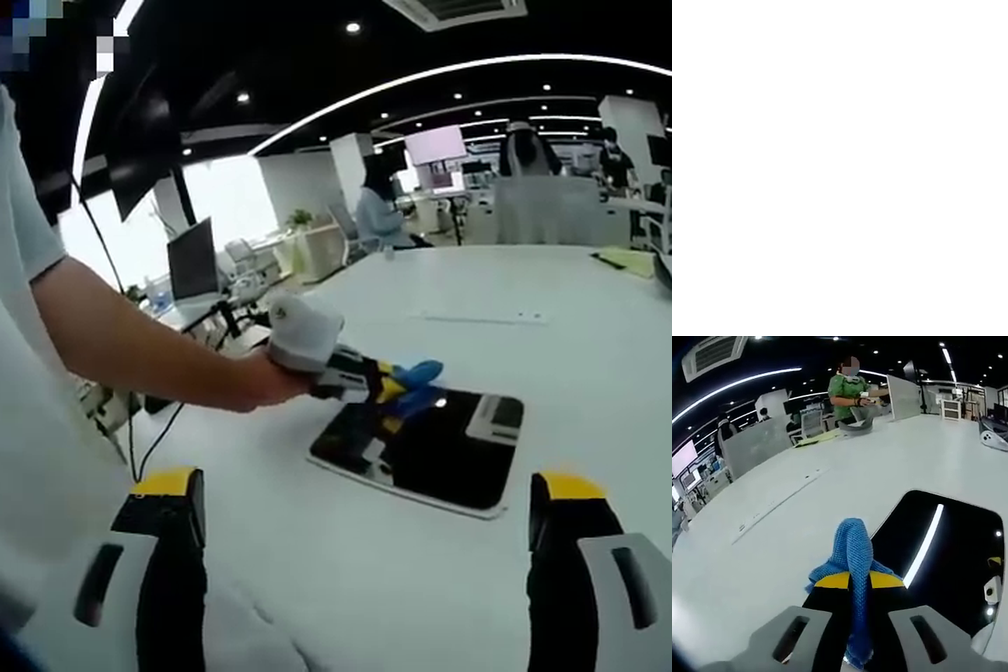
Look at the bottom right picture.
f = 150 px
(1) What's the 3D distance the spot at 801,413 to the blue cleaning cloth at 854,553? (Unit: centimeters)
Solution: Approx. 419.9 cm.
(2) How far from the spot at 778,579 is the spot at 847,429? (Unit: centimeters)
Solution: Approx. 65.1 cm.
(3) Could you estimate how far the blue cleaning cloth at 854,553 is from the camera? (Unit: centimeters)
Solution: Approx. 11.4 cm.
(4) Compute the depth of the spot at 801,413 in camera coordinates. (Unit: centimeters)
Solution: Approx. 334.1 cm.
(5) Depth reading at the spot at 813,521? (Unit: centimeters)
Solution: Approx. 21.6 cm.
